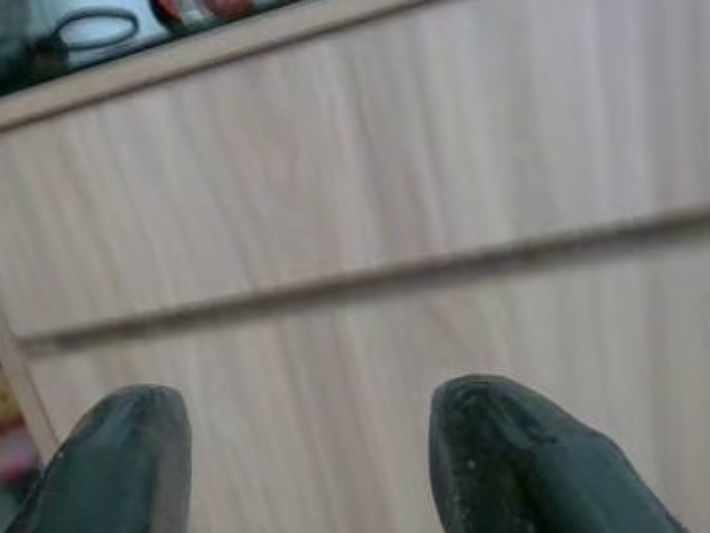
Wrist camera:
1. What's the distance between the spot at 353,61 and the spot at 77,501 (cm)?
39.9
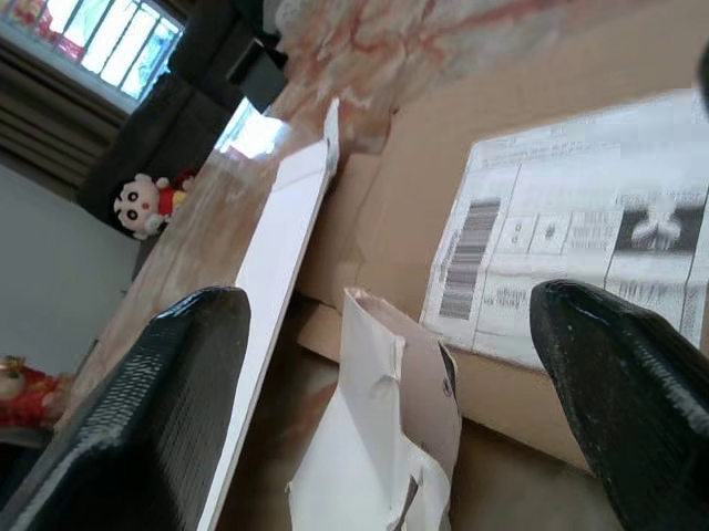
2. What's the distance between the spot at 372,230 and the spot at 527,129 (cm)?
9.3
